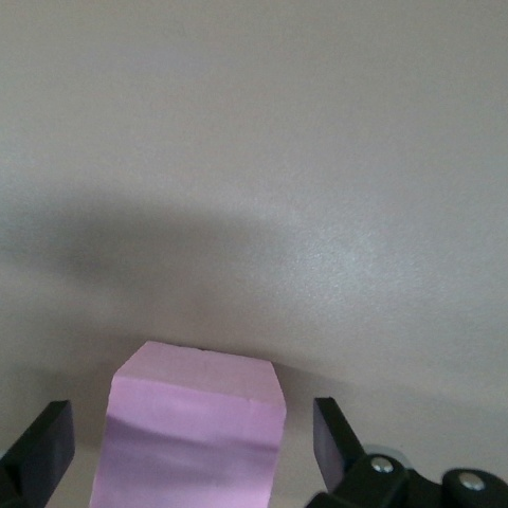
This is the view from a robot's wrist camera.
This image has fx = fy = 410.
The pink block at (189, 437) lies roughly 2 cm from the fingertips.
